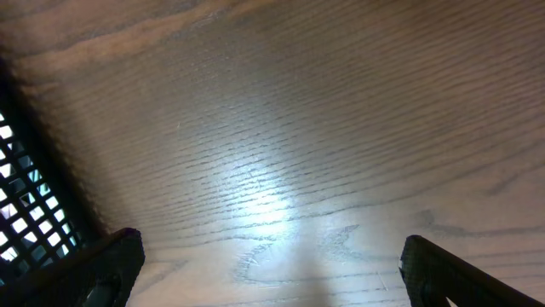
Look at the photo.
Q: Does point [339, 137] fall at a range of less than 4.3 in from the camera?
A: Nope
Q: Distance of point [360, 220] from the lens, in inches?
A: Approx. 9.0 in
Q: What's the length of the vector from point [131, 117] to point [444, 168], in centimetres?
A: Approx. 24.0 cm
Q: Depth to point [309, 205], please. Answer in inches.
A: Approx. 9.0 in
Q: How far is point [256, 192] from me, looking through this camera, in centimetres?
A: Approx. 22.7 cm
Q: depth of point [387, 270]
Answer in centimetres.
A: Approx. 24.6 cm
